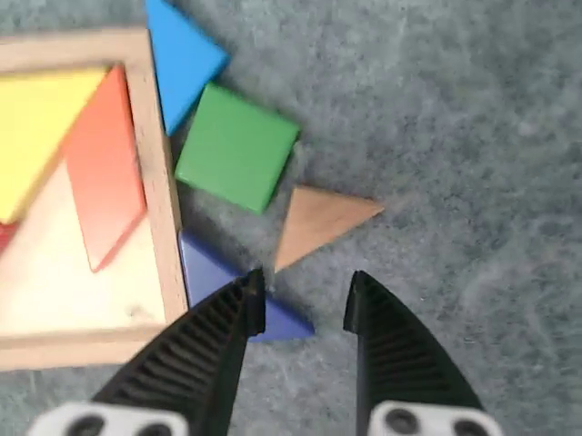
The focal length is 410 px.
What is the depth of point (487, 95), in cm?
15.3
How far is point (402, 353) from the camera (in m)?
0.09
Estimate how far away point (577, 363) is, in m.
0.17
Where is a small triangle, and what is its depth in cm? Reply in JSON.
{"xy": [320, 222], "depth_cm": 15.8}
